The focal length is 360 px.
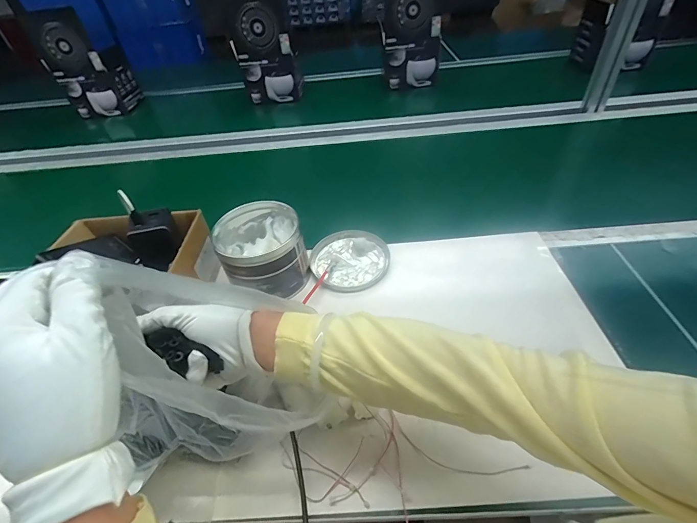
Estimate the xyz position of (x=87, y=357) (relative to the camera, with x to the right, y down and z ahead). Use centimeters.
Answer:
(-13.6, 5.0, 18.5)

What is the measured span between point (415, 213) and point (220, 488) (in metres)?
1.214

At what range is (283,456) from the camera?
0.385 metres

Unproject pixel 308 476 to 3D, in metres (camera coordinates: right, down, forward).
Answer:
(-0.041, 0.223, 0.369)

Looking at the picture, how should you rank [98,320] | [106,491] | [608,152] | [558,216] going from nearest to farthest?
1. [106,491]
2. [98,320]
3. [608,152]
4. [558,216]

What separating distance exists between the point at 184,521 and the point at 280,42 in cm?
108.6

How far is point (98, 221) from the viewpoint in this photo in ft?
1.859

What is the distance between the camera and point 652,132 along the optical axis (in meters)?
0.942

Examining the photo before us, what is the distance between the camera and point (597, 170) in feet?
3.593

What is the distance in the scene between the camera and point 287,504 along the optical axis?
354 millimetres

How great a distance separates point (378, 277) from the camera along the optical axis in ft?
1.853

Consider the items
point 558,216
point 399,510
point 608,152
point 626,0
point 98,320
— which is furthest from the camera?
point 558,216

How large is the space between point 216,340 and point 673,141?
4.144ft

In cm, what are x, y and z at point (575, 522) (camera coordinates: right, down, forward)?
(21.3, 24.5, 33.4)

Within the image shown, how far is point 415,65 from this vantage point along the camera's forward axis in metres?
1.051

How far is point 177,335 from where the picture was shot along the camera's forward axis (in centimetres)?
34.5

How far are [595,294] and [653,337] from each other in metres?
0.083

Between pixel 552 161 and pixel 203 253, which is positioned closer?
pixel 203 253

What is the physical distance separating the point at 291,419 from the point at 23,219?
4.905ft

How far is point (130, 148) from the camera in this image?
0.958m

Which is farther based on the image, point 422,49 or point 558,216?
point 558,216

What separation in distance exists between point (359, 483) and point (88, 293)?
304mm

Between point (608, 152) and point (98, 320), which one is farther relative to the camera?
point (608, 152)
